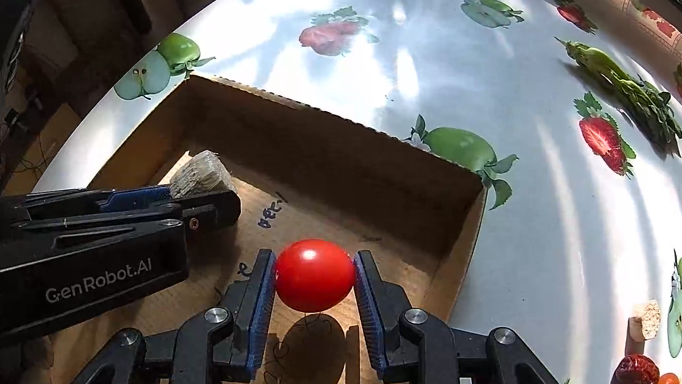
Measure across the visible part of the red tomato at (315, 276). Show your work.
True size ≈ 2.9 cm
Edge pixels: (315, 238), (315, 313)
Size in pixels = 313 - 238 = 75 px
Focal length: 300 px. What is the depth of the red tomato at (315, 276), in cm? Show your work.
Distance from the camera = focal length * true size / size in pixels = 300 * 2.9 / 75 = 11.6 cm
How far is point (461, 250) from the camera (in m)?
0.119
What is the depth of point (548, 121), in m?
0.177
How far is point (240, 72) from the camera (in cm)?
24.7
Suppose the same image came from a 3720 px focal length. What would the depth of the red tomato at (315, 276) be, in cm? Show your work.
Distance from the camera = focal length * true size / size in pixels = 3720 * 2.9 / 75 = 143.8 cm
